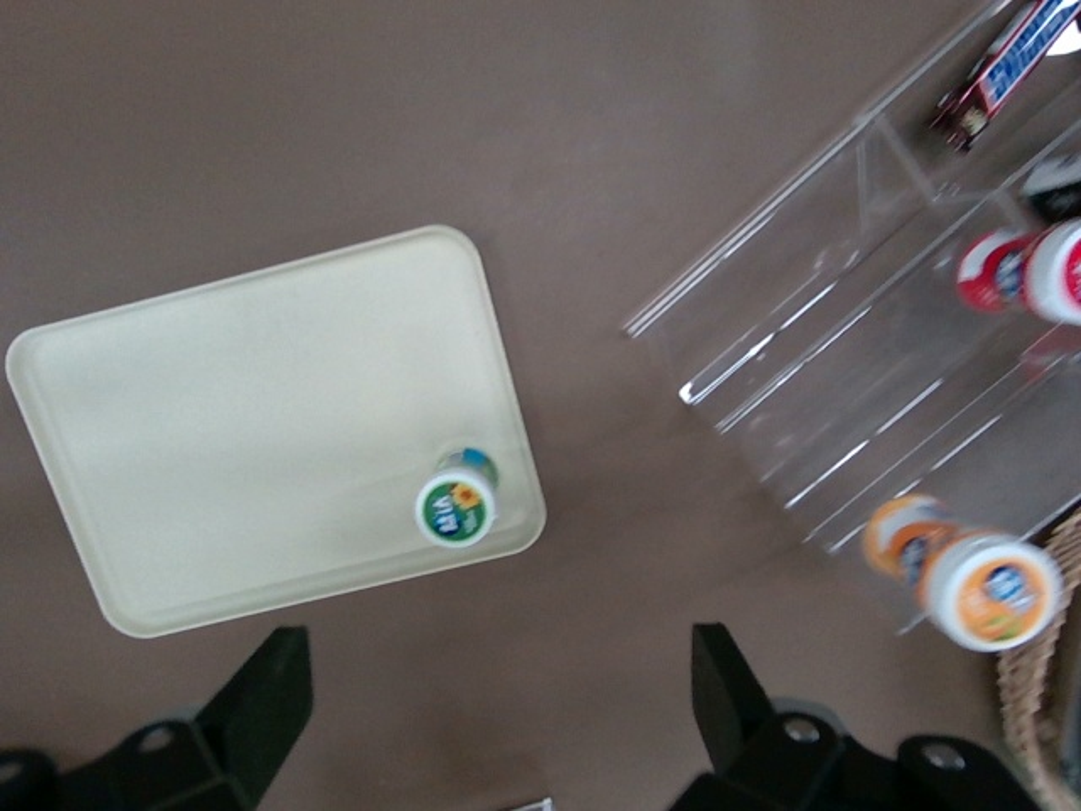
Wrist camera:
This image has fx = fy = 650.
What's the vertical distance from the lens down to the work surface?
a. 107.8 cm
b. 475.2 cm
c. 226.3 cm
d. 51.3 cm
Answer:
d.
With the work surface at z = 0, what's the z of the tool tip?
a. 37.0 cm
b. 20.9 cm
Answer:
a.
